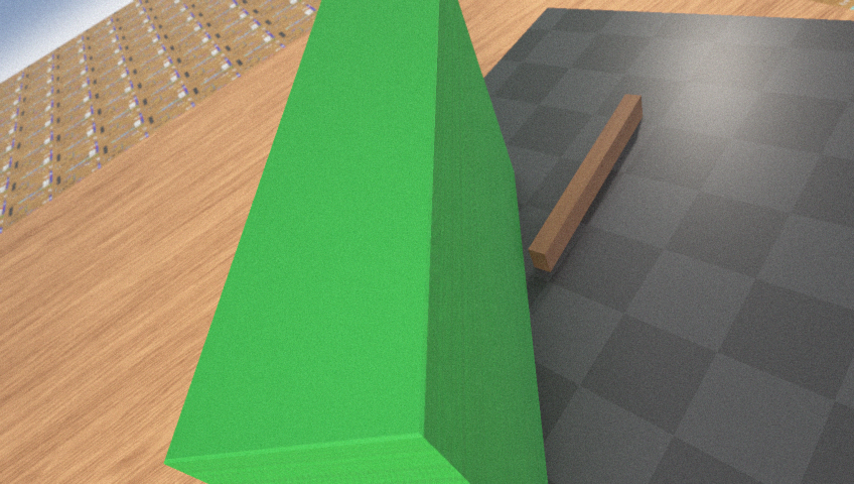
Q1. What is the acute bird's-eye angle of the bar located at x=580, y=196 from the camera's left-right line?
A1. 54°

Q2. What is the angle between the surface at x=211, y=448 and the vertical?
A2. 90°

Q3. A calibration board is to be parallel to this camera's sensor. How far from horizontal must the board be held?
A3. 45°

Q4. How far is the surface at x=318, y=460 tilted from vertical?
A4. 0°

